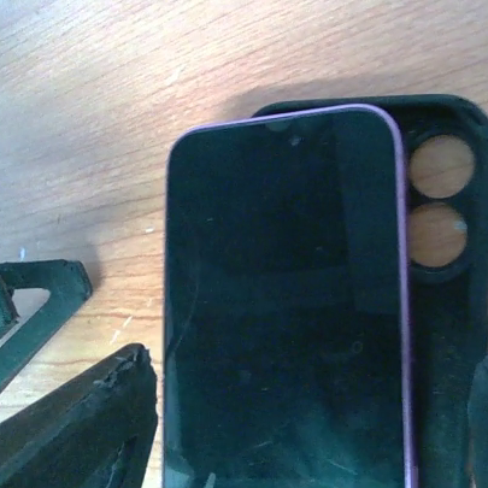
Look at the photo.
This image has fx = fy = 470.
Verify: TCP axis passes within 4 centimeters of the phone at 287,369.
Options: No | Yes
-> Yes
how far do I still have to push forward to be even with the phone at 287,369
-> 18 millimeters
